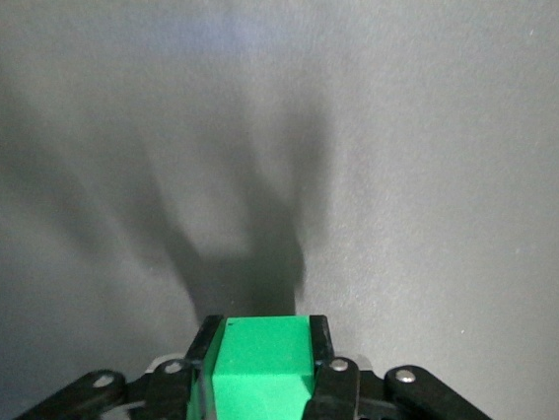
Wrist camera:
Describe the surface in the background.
It is a plain, smooth grey surface with soft shadows on it.
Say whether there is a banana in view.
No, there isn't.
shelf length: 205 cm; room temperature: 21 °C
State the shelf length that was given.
205 cm
Give me the range from the camera to the green cube near x=259, y=368. No need to be exact. Say it as you would aloud.
Twelve centimetres.
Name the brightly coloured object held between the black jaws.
A green block
